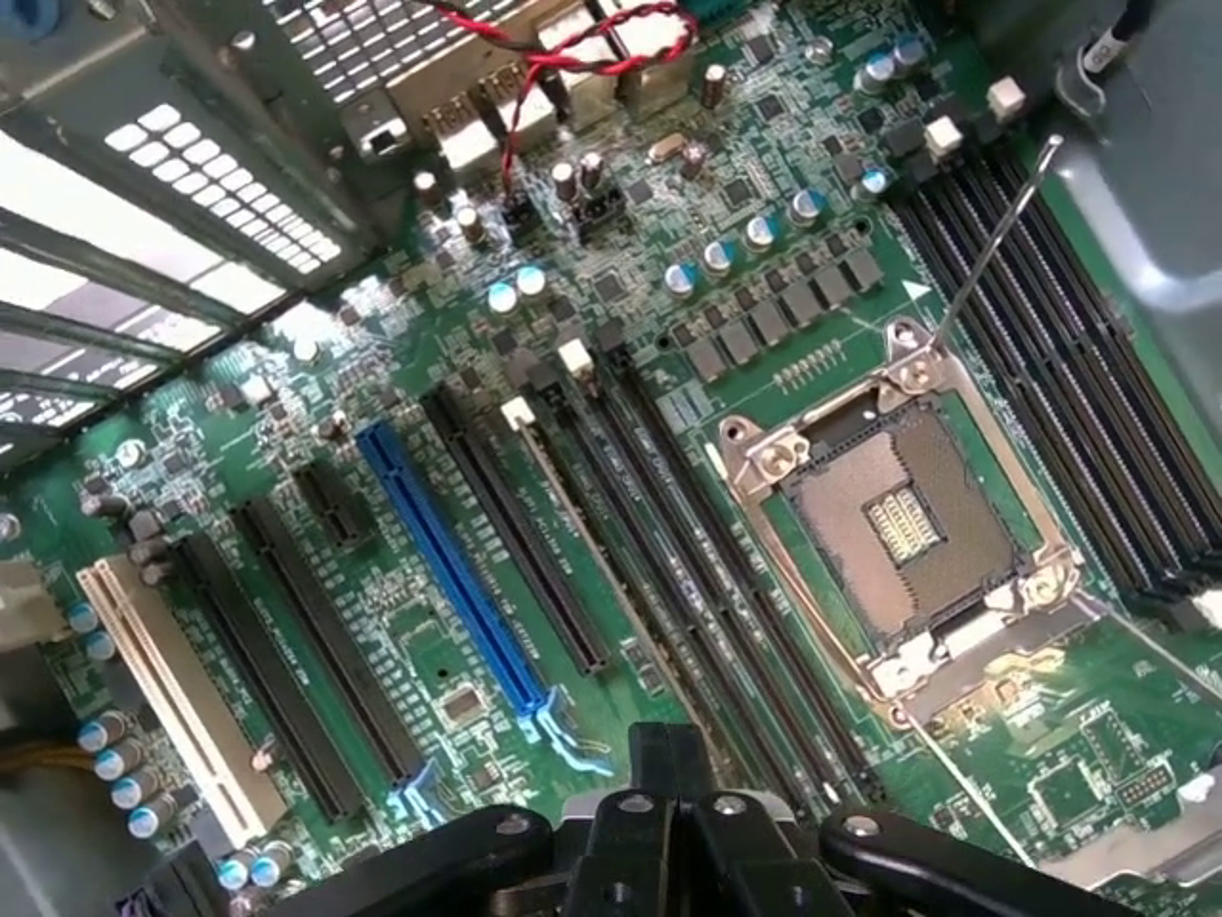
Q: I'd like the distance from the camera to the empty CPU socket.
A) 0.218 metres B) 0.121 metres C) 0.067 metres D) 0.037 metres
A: A) 0.218 metres
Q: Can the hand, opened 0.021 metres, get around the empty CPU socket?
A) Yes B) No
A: B) No
